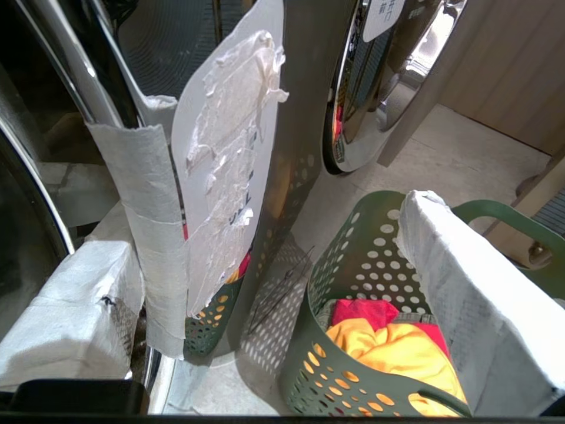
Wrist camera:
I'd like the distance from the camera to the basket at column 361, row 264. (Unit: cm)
59.4
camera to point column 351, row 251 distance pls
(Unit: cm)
59.0
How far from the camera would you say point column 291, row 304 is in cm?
62.0
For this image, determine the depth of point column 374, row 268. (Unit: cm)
58.9
